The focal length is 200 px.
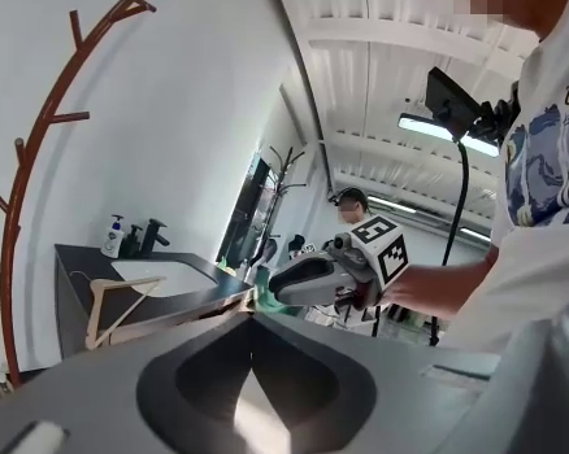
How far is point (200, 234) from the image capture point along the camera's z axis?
3.862 ft

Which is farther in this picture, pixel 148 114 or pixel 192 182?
pixel 192 182

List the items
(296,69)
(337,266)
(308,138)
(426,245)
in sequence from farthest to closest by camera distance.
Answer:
(426,245)
(308,138)
(296,69)
(337,266)

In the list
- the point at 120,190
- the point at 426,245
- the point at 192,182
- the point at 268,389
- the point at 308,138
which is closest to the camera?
the point at 268,389

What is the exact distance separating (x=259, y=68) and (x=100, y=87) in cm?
107.6

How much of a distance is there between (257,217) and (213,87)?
5.342ft

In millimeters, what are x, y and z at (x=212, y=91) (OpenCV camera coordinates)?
(-369, -744, 883)

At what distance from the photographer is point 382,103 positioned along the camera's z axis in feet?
6.33

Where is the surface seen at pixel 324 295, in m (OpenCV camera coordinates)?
(0.053, 0.089, 0.252)

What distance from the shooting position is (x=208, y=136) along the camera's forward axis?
0.98m

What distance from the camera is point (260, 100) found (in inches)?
50.79

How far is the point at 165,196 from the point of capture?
0.85 m

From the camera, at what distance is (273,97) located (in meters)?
1.43

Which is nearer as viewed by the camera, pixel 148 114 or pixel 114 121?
pixel 114 121

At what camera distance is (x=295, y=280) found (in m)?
0.27

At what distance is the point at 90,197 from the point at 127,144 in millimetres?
261

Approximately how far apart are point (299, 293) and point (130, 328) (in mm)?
424

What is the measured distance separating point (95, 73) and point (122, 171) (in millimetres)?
396

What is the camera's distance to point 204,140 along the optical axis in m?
0.96

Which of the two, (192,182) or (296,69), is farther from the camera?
(296,69)

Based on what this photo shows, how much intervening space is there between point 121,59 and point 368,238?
956 millimetres

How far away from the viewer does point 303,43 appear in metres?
1.29

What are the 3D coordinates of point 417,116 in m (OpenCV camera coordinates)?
(1.337, -1.052, 1.627)
